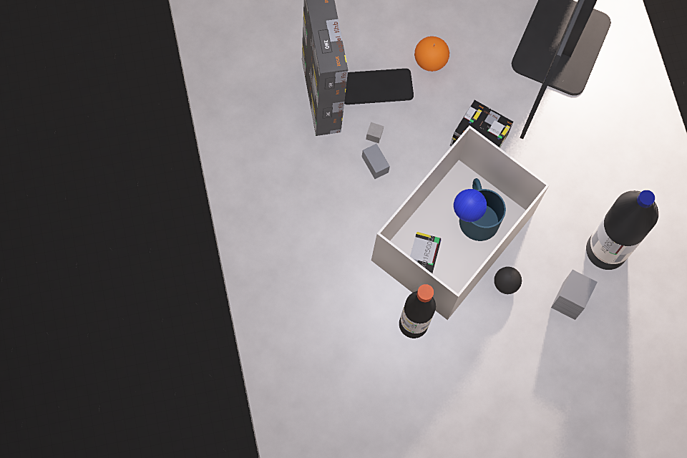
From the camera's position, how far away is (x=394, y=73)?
277.0cm

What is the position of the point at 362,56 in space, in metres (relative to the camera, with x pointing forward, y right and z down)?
(2.789, 0.042, -0.379)

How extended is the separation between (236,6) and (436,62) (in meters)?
0.465

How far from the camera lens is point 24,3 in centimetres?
351.9

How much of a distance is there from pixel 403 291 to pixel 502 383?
274 millimetres

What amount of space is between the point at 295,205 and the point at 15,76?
3.824ft

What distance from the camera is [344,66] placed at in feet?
8.019

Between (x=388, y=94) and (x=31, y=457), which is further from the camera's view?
(x=31, y=457)

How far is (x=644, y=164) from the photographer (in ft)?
8.973

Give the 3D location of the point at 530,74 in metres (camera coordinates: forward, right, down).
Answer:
(2.783, 0.409, -0.339)

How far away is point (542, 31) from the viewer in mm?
2819

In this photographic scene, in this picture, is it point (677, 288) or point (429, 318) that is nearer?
point (429, 318)

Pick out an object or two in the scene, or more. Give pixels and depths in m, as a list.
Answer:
- block (375, 161): 2.669 m
- mug (489, 217): 2.671 m

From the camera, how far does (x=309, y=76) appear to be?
2.660m

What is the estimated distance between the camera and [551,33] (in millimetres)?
2818

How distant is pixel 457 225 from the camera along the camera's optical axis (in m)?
2.666

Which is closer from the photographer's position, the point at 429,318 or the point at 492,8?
the point at 429,318

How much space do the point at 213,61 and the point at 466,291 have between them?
0.760 m
